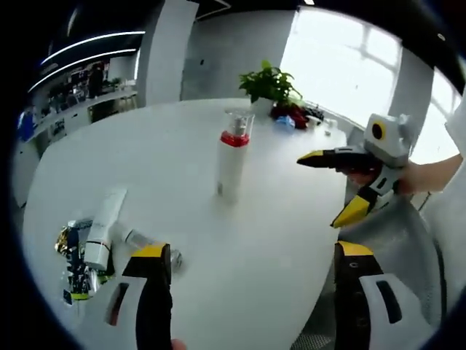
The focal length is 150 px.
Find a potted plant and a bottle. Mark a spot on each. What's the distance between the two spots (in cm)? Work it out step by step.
Potted plant: at (267, 87), depth ~ 76.9 cm
Bottle: at (235, 138), depth ~ 22.1 cm
Difference across the image ~ 48.9 cm
Depth difference = 76.9 - 22.1 = 54.8 cm
Straight-line distance = sqrt(difference across the image**2 + depth difference**2) = sqrt(48.9**2 + 54.8**2) = 73.4 cm
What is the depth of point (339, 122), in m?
1.781
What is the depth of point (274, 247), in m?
0.234
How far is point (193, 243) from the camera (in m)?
0.210
